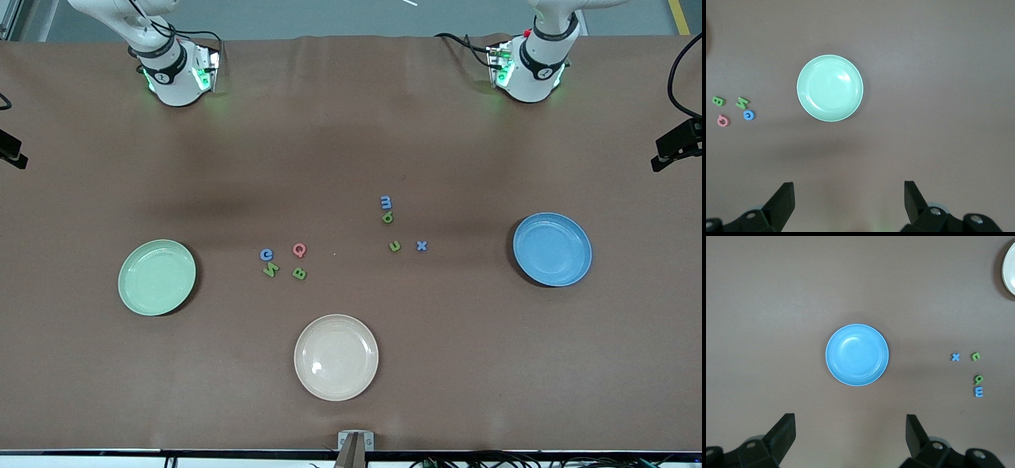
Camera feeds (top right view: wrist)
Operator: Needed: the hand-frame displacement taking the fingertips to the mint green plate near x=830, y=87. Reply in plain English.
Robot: 8.0 cm to the left, 10.1 cm up and 43.0 cm forward, gripper frame.
